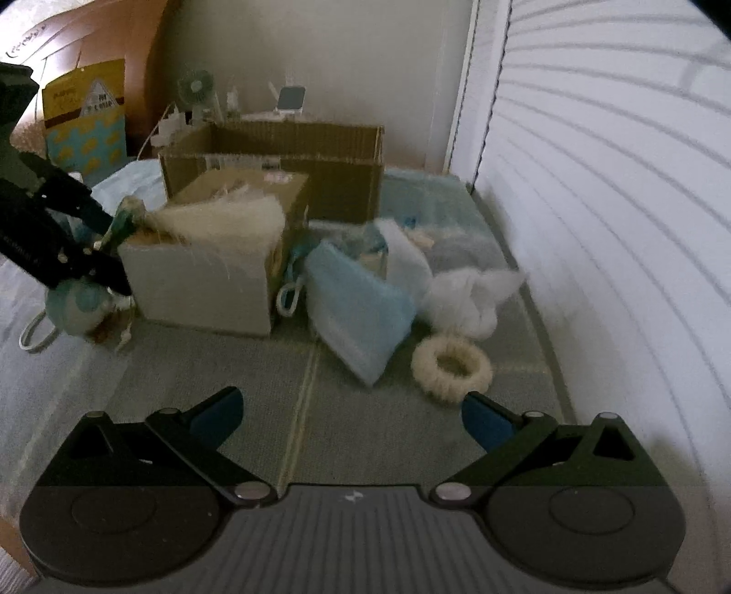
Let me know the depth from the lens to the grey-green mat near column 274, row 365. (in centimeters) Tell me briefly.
18.5 centimeters, roughly.
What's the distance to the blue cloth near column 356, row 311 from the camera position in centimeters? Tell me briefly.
Maybe 18.2 centimeters.
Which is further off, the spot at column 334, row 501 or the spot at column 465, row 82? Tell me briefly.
The spot at column 465, row 82, by depth.
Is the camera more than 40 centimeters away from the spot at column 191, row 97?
Yes.
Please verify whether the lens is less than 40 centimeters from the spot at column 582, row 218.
Yes.
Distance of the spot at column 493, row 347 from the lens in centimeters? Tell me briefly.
That's 20.7 centimeters.
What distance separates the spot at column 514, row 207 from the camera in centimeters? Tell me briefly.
Approximately 32.4 centimeters.
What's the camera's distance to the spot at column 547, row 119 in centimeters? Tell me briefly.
Depth: 24.0 centimeters.
